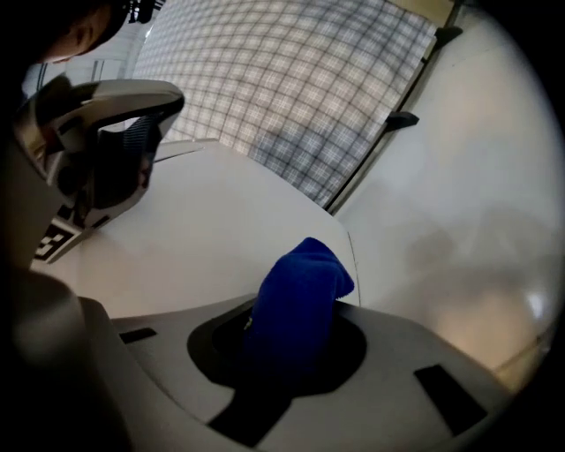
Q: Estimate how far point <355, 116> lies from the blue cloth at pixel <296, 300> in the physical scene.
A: 0.542 metres
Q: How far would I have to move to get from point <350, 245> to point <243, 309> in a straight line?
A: 0.321 metres
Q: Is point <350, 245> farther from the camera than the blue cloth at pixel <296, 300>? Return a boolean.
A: true
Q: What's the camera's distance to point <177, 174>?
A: 0.164 metres
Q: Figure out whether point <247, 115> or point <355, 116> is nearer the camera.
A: point <355, 116>
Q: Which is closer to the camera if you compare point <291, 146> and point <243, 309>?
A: point <243, 309>
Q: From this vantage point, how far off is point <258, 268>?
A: 0.143 metres
